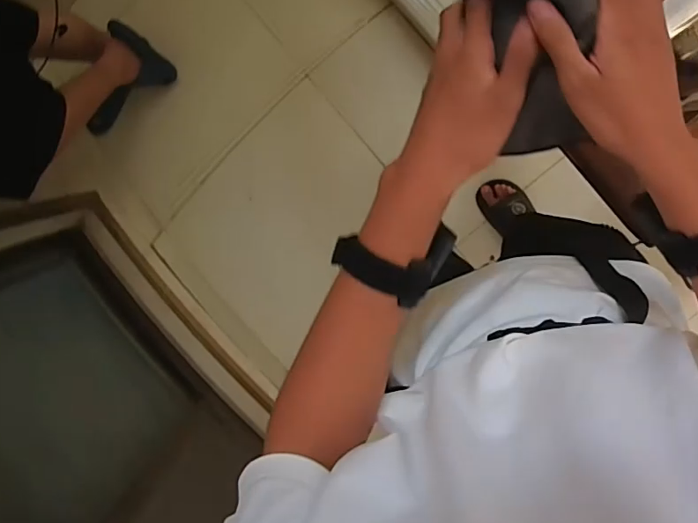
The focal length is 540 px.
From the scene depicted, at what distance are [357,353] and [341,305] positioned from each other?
0.116 feet

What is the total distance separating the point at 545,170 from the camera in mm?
1286

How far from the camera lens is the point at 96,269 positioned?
1.46 meters

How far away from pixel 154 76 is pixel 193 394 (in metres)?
0.85

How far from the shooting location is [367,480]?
33.1 centimetres

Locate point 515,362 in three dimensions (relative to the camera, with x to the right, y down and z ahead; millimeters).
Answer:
(116, 72, 364)

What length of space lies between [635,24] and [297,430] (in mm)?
352

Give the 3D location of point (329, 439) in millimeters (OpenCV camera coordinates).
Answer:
(-18, 121, 361)

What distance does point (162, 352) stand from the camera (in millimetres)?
1399

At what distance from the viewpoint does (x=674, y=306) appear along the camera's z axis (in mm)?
429

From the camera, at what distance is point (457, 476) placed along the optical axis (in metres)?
0.30

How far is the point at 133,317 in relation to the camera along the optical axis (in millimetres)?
1399

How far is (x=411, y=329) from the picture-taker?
0.53 m

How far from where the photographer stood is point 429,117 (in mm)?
358

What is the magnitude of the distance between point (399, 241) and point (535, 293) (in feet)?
0.53

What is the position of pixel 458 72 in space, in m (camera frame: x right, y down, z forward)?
(0.068, -0.127, 0.341)
